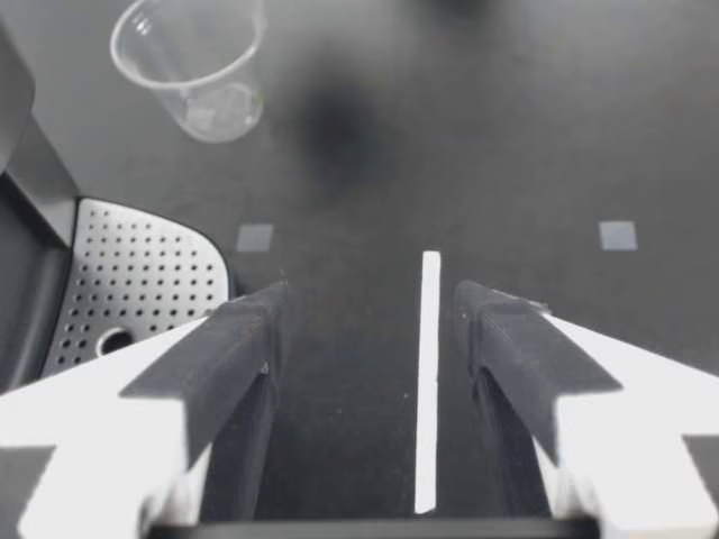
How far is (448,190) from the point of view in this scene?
1.426ft

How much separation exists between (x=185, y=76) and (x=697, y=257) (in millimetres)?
337

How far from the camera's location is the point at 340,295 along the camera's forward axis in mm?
408

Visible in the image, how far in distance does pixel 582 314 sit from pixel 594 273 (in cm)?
2.7

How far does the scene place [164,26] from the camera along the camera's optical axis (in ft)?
1.46

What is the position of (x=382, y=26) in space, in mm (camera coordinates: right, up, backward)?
(0, 169, -505)

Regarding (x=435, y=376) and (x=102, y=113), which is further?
(x=102, y=113)

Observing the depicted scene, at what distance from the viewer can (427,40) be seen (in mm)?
494

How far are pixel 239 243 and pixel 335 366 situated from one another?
3.98 inches

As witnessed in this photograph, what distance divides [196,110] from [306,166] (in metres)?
0.07

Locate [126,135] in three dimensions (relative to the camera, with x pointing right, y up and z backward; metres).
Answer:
(-0.171, 0.088, -0.480)

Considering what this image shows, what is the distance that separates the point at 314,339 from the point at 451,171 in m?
0.14

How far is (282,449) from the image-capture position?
0.37m

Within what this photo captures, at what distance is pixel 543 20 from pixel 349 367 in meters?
0.28

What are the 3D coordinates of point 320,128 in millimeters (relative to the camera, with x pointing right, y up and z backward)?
(-40, 90, -467)

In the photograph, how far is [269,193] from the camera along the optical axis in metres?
0.45

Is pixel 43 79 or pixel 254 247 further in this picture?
pixel 43 79

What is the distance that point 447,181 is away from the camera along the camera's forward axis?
438 millimetres

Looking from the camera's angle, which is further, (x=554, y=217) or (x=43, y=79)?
(x=43, y=79)

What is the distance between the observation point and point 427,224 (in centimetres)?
42.4

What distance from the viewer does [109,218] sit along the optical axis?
0.40 m
